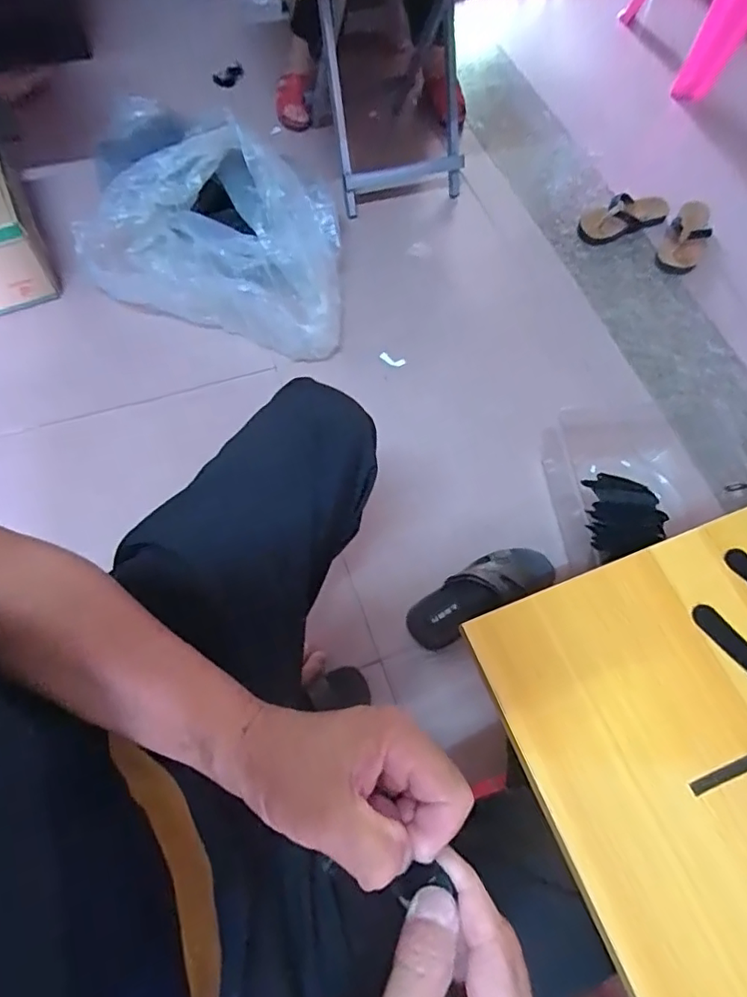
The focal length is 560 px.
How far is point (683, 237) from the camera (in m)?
1.248
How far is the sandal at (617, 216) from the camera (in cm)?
130.0
